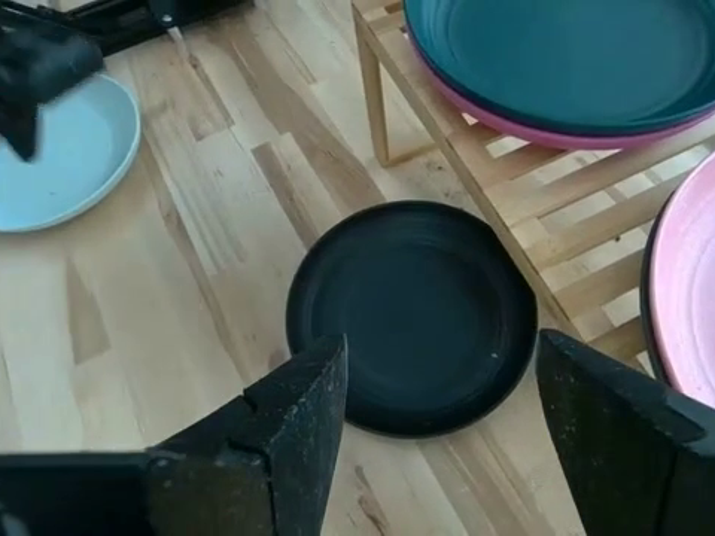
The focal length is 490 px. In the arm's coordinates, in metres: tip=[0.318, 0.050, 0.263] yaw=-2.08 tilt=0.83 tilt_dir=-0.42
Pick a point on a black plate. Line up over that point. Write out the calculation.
Black plate: pixel (411, 314)
Spot straight below the gripper: (446, 463)
Offset right in the image ≈ -0.025 m
Offset up in the image ≈ 0.116 m
Image right, in the arm's axes = (cos(yaw), sin(yaw)) = (cos(-2.08), sin(-2.08)) = (-0.487, -0.873)
Image up, in the arm's axes = (-sin(yaw), cos(yaw)) = (0.873, -0.487)
Move = offset right * image right + offset up * image up = -0.025 * (-0.487, -0.873) + 0.116 * (0.873, -0.487) = (0.113, -0.035) m
New position = tip + move = (0.318, 0.050) + (0.113, -0.035) = (0.431, 0.015) m
Distance to move = sqrt(0.113^2 + (-0.035)^2) = 0.118 m
Lined up before moving (within 0.02 m)? 0.118 >= 0.02, so no
